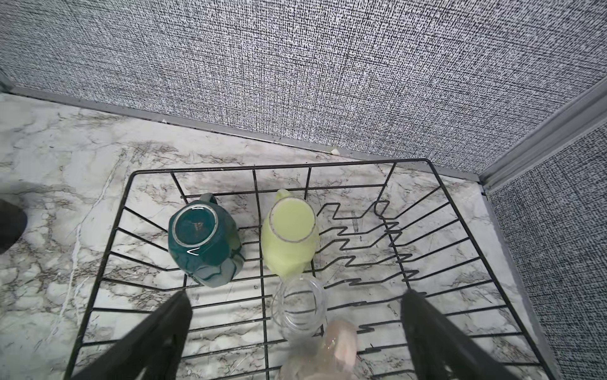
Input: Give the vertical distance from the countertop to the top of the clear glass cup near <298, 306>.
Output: The top of the clear glass cup near <298, 306> is 10.5 cm above the countertop.
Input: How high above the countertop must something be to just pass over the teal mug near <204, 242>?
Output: The top of the teal mug near <204, 242> is 14.1 cm above the countertop.
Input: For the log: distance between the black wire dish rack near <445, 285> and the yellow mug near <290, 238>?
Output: The distance from the black wire dish rack near <445, 285> to the yellow mug near <290, 238> is 30.8 cm.
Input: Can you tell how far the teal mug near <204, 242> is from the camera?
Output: The depth of the teal mug near <204, 242> is 21.9 cm.
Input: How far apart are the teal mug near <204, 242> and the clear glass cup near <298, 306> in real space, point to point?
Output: distance from the teal mug near <204, 242> to the clear glass cup near <298, 306> is roughly 12.0 cm
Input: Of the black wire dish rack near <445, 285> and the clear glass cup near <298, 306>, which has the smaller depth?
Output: Between the black wire dish rack near <445, 285> and the clear glass cup near <298, 306>, the one closer to the camera is the clear glass cup.
